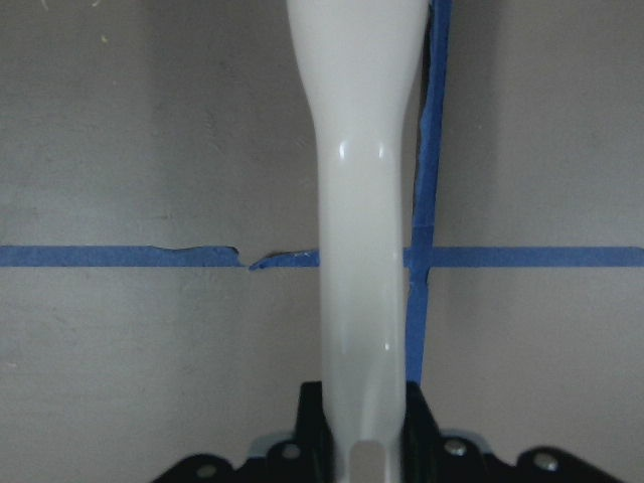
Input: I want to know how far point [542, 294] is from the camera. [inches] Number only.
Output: 8.8
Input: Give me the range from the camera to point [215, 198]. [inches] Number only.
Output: 8.1
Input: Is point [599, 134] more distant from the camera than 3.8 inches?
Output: Yes.
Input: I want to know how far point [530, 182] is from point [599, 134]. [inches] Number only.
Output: 1.4
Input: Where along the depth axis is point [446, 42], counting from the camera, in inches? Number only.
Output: 7.4
